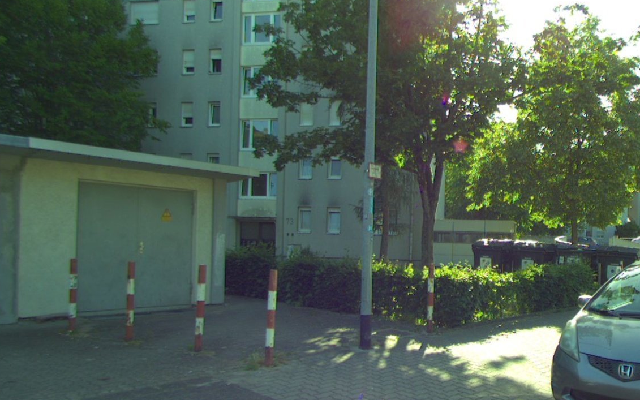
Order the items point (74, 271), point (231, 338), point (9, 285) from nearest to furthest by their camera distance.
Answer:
point (231, 338) < point (9, 285) < point (74, 271)

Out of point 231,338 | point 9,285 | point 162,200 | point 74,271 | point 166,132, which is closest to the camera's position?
point 231,338

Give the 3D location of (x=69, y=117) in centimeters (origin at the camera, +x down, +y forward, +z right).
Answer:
(-346, 2749, -1106)

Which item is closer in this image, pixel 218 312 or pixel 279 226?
pixel 218 312

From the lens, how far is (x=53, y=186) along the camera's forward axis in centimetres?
1001

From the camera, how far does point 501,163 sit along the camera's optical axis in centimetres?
2148

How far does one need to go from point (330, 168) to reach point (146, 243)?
18.4m

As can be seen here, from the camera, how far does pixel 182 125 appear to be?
103ft

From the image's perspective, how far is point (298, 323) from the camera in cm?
941

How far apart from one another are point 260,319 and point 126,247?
2870mm

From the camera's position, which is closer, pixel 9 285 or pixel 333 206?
pixel 9 285

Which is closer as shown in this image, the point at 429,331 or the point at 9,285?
the point at 429,331

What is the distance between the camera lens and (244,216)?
28.7 meters

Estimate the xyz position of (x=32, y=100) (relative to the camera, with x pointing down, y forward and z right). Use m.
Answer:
(-3.85, 25.31, -11.56)

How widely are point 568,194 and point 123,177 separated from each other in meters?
16.5

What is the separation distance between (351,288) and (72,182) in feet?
16.9

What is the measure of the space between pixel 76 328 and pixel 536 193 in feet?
55.2

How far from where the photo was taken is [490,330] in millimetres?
8806

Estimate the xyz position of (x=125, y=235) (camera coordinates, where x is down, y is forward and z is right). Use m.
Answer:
(0.64, 10.82, -3.46)

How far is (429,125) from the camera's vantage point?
1403 cm

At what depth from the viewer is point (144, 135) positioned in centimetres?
2737

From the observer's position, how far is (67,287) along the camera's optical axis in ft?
32.4

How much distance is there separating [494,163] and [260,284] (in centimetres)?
1222
